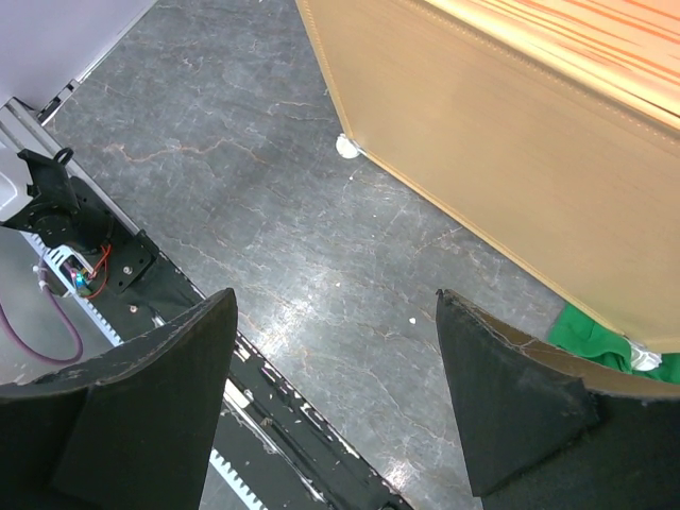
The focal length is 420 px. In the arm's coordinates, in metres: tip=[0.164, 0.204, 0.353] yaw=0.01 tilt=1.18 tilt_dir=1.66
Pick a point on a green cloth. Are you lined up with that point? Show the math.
Green cloth: pixel (577, 334)
Going straight down, the gripper lands at: (392, 354)
Error right in the image: about 0.194 m
Error up in the image: about 0.016 m
Image right, in the arm's axes = (cos(yaw), sin(yaw)) = (cos(0.01), sin(0.01)) = (1.000, 0.010)
Image up, in the arm's axes = (-sin(yaw), cos(yaw)) = (-0.010, 1.000)
Move = error right * image right + error up * image up = 0.194 * (1.000, 0.010) + 0.016 * (-0.010, 1.000) = (0.194, 0.018) m
Goal = tip + move = (0.164, 0.204) + (0.194, 0.018) = (0.358, 0.222) m
Distance to move = sqrt(0.194^2 + 0.018^2) = 0.195 m
Lined up (within 0.02 m)? 0.195 >= 0.02, so no
